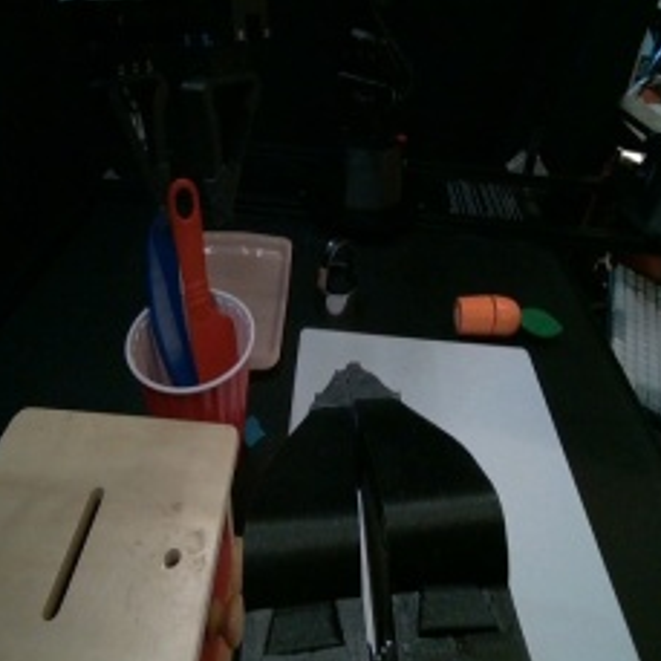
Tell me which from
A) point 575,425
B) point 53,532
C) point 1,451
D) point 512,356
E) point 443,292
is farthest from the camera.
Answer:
point 443,292

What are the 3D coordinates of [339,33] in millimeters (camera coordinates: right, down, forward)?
(15, -381, 754)

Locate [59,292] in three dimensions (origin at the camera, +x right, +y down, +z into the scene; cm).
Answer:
(-33.2, -3.4, 54.5)

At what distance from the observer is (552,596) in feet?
1.09

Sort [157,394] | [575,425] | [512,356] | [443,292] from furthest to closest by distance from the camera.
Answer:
1. [443,292]
2. [512,356]
3. [575,425]
4. [157,394]

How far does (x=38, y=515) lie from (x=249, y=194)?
51.7 centimetres

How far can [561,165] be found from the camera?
807mm

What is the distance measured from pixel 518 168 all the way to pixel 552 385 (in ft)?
1.46

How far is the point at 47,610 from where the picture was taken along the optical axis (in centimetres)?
21.8

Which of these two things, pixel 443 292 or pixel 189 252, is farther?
pixel 443 292

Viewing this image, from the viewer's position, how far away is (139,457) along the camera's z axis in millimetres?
270

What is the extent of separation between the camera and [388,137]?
0.65 m

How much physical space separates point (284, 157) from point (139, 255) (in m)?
0.30

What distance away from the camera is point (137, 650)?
20.5 cm

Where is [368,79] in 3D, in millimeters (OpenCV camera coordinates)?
(55, -277, 648)

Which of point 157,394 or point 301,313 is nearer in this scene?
point 157,394

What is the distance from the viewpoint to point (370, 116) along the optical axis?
64.7 cm

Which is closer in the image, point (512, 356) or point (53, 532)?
point (53, 532)

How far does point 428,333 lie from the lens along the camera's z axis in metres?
0.52

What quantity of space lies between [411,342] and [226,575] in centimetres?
28.8

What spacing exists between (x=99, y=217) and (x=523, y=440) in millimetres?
616

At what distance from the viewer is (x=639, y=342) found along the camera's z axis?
70.3 centimetres

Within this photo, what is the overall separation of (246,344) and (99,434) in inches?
5.09
